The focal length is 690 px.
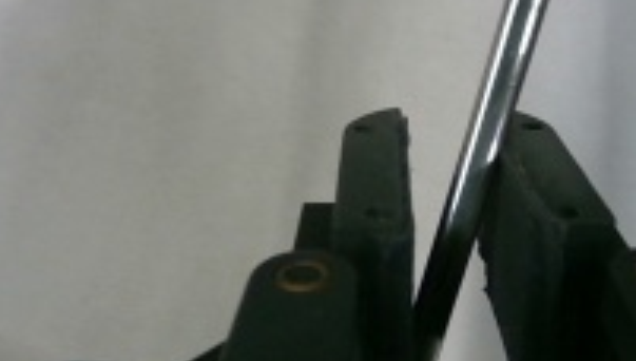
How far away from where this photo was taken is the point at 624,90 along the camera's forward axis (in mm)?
159

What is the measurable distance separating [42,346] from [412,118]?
104mm

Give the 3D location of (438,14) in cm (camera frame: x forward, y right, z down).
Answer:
(17.1, 3.1, -4.2)

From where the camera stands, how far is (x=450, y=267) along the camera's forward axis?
0.296 ft

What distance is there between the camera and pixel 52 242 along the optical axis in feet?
0.585

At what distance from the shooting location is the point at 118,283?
0.174 m

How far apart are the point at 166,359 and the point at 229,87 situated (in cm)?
6.7

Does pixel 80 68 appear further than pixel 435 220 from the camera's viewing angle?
Yes

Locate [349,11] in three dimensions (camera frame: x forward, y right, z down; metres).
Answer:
(0.175, 0.009, -0.044)

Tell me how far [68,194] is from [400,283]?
12.6 cm

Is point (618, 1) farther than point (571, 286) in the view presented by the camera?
Yes

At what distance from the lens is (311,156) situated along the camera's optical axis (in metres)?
0.171

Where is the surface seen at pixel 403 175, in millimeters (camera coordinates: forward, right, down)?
(86, 11, -1)

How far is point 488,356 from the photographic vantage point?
6.13 inches

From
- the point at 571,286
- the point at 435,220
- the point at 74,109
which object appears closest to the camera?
the point at 571,286

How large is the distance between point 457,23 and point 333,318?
4.80 inches

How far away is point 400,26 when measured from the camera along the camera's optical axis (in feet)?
0.564

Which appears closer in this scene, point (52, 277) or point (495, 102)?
point (495, 102)

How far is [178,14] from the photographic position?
183mm

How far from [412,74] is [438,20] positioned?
0.016 metres

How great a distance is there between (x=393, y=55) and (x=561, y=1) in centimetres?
4.5

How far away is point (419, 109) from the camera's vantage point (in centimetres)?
16.8

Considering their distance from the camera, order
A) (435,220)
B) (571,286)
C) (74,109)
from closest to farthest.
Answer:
(571,286) → (435,220) → (74,109)
